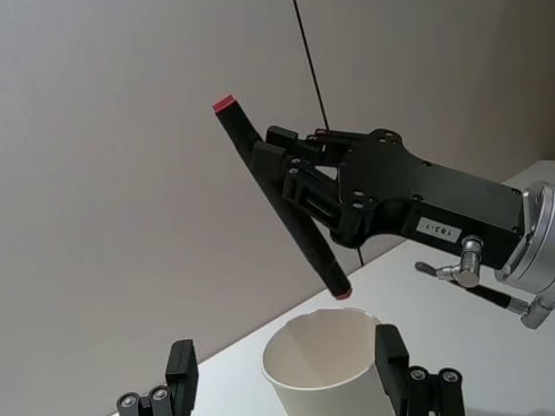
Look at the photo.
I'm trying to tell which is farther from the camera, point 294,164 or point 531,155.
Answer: Point 531,155
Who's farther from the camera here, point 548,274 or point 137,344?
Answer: Point 137,344
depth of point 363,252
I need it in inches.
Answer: 24.2 inches
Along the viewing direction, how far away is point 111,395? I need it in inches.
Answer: 18.3 inches
